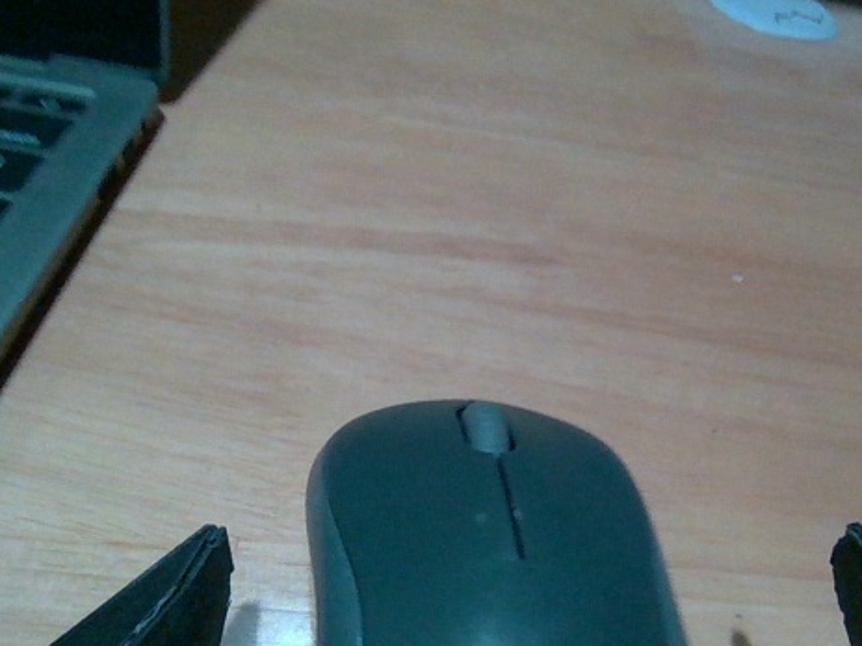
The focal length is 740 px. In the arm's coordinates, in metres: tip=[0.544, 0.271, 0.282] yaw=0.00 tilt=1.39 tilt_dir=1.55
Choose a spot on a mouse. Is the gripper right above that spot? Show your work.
Mouse: pixel (502, 624)
Where the gripper would land: (521, 563)
Offset right in the image ≈ -0.003 m
Offset up in the image ≈ -0.010 m
Image right, in the arm's axes = (cos(yaw), sin(yaw)) = (cos(0.00), sin(0.00)) = (1.000, 0.000)
Image up, in the arm's axes = (-sin(yaw), cos(yaw)) = (0.000, 1.000)
Move = offset right * image right + offset up * image up = -0.003 * (1.000, 0.000) + (-0.010) * (0.000, 1.000) = (-0.003, -0.010) m
Target = tip + move = (0.544, 0.271) + (-0.003, -0.010) = (0.541, 0.261) m
Length of the move = sqrt((-0.003)^2 + (-0.010)^2) = 0.010 m
Lined up (within 0.02 m)? 0.010 < 0.02, so yes
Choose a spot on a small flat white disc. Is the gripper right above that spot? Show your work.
Small flat white disc: pixel (771, 6)
Where the gripper would land: (521, 563)
Offset right in the image ≈ 0.147 m
Offset up in the image ≈ 0.351 m
Image right, in the arm's axes = (cos(yaw), sin(yaw)) = (cos(0.00), sin(0.00)) = (1.000, 0.000)
Image up, in the arm's axes = (-sin(yaw), cos(yaw)) = (0.000, 1.000)
Move = offset right * image right + offset up * image up = 0.147 * (1.000, 0.000) + 0.351 * (0.000, 1.000) = (0.147, 0.351) m
Target = tip + move = (0.544, 0.271) + (0.147, 0.351) = (0.691, 0.622) m
Length of the move = sqrt(0.147^2 + 0.351^2) = 0.381 m
Lined up (within 0.02 m)? 0.381 >= 0.02, so no
